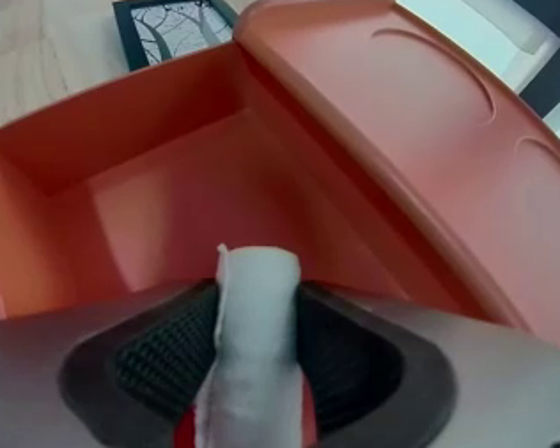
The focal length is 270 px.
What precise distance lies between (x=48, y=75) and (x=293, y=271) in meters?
0.224

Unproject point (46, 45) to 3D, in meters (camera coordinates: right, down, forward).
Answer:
(-0.208, -0.144, 0.149)

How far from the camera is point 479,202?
0.094 metres

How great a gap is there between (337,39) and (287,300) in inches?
5.02

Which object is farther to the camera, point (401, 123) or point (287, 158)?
point (287, 158)

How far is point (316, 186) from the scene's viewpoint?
151 millimetres

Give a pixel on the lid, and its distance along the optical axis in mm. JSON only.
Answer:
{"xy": [454, 146], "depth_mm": 102}

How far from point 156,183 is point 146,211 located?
0.016 metres

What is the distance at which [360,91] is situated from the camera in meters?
0.102

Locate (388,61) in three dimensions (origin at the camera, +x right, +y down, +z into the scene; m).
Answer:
(0.060, -0.082, 0.117)

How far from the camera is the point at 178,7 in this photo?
0.615ft

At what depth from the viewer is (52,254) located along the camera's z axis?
9.9cm

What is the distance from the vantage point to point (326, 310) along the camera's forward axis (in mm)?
89

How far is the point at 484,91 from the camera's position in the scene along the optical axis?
12.6 cm

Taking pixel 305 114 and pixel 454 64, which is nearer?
pixel 305 114

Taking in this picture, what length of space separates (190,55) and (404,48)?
123 mm

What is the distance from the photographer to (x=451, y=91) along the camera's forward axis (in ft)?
0.390

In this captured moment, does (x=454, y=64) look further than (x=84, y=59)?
No
